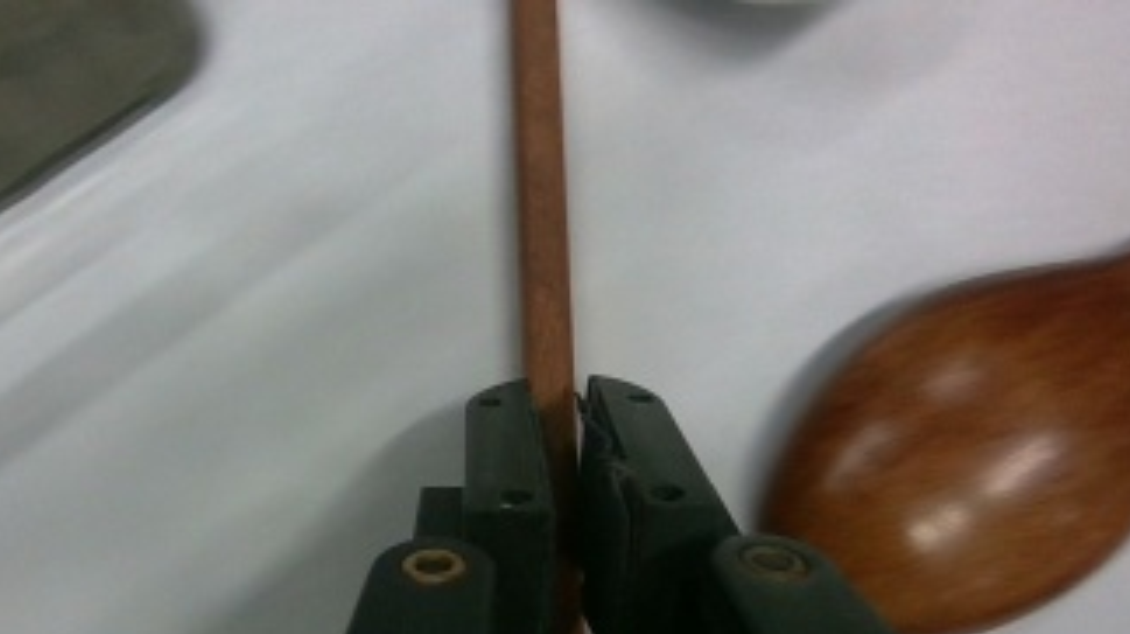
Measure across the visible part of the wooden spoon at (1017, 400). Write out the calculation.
Physical span ≈ 4.1 cm
Endpoints: (967, 283), (1090, 573)
Span in pixels = √((1090 − 967)² + (573 − 283)²) = 315 px
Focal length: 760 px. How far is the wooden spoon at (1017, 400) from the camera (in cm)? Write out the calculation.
Distance = focal length × physical span / span in pixels = 760 × 4.1 / 315 = 9.9 cm
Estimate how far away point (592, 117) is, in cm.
12.3
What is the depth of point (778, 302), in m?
0.116
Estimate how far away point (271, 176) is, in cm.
12.2
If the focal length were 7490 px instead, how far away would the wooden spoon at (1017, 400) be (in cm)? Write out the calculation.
Distance = focal length × physical span / span in pixels = 7490 × 4.1 / 315 = 97.5 cm
